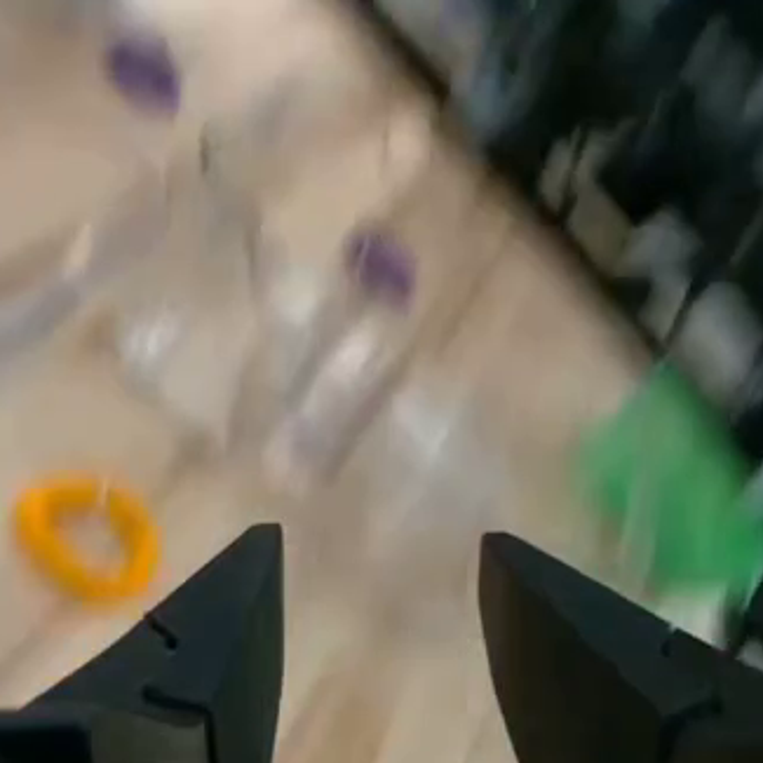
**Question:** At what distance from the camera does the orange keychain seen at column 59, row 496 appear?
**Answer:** 25.4 centimetres

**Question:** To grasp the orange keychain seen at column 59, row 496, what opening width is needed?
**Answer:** 5.0 centimetres

